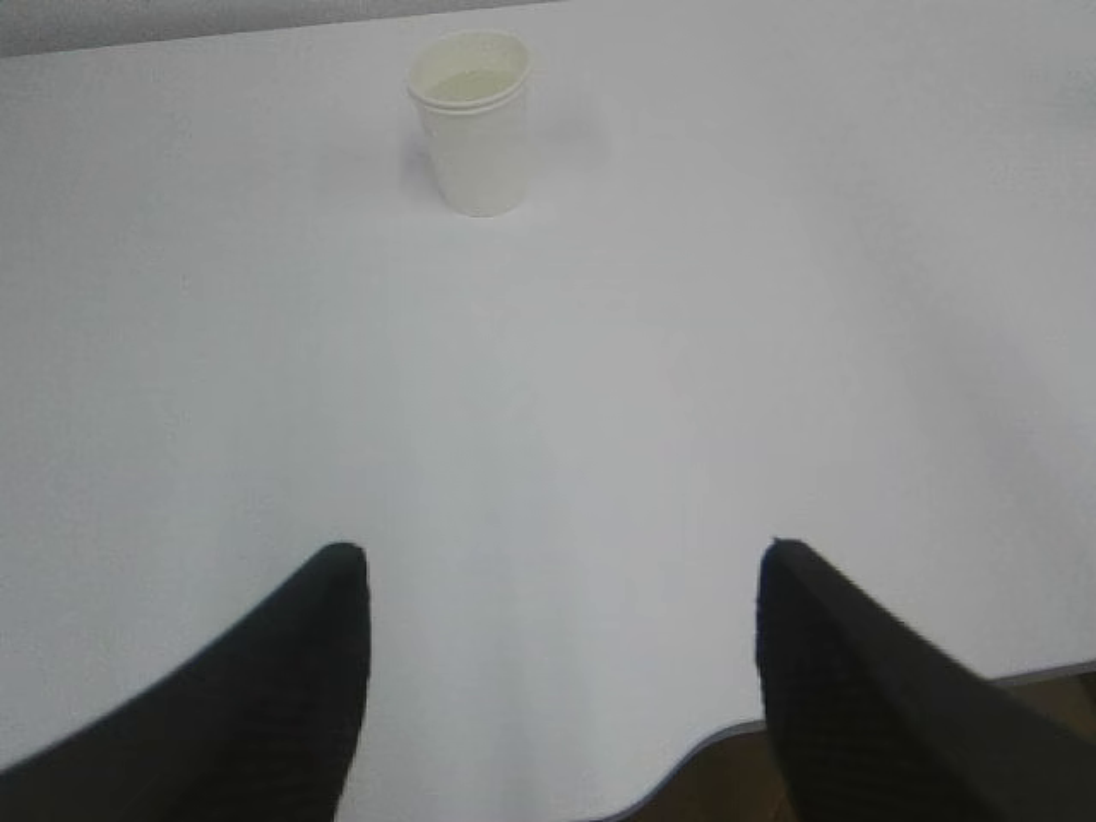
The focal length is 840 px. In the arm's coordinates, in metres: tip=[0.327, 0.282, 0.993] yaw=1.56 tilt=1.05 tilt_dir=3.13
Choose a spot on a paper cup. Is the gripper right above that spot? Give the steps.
Paper cup: pixel (466, 84)
Where the gripper would land: below the picture
Gap right in the picture: about -0.053 m
Gap up in the picture: about 0.401 m
Picture right, in the arm's axes = (cos(yaw), sin(yaw)) = (cos(1.56), sin(1.56)) = (0.011, 1.000)
Picture up, in the arm's axes = (-sin(yaw), cos(yaw)) = (-1.000, 0.011)
Move = gap right * picture right + gap up * picture up = -0.053 * (0.011, 1.000) + 0.401 * (-1.000, 0.011) = (-0.402, -0.049) m
New position = tip + move = (0.327, 0.282) + (-0.402, -0.049) = (-0.075, 0.233) m
Distance to move = sqrt((-0.402)^2 + (-0.049)^2) = 0.405 m
Lined up (within 0.02 m)? 0.405 >= 0.02, so no
